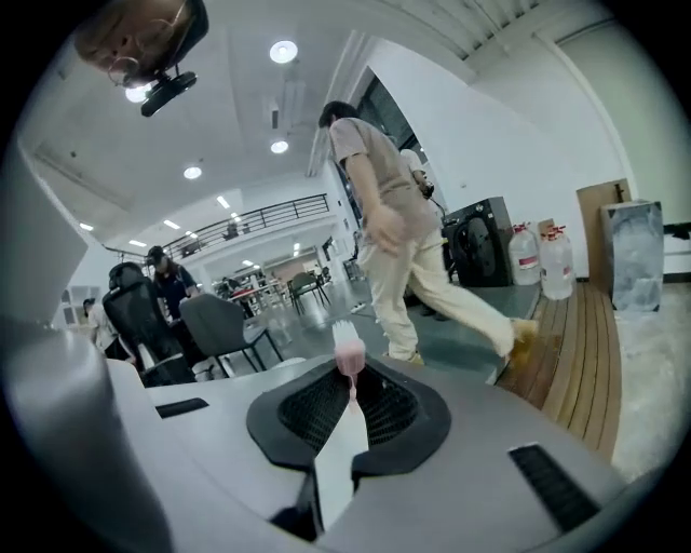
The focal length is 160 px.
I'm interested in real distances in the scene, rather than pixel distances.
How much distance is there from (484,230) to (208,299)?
2155 mm

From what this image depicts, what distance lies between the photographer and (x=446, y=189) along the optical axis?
6.983 ft

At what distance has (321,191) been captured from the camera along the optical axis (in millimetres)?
6079

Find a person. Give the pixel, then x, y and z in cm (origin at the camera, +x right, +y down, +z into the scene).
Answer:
(405,248), at (20.2, -10.2, 61.4)

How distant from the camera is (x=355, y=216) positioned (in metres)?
5.338

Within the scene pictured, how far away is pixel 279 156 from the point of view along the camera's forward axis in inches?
181.34

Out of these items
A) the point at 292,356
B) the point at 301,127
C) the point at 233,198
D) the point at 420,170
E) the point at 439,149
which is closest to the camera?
the point at 420,170

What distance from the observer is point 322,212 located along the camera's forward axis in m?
5.948

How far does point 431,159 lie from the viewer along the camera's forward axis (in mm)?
2107

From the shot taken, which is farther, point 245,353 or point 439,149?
point 439,149

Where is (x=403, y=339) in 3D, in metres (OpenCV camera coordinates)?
(0.235, 0.306, 0.724)

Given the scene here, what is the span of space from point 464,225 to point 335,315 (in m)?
1.994

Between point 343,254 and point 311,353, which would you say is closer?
point 311,353

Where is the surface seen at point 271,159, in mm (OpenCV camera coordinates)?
(-2852, -4033, 4608)

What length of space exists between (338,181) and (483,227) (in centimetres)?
515.1

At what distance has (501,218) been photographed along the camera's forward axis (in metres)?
1.178

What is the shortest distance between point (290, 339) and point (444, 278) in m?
1.816

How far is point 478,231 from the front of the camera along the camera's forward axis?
1.257 meters
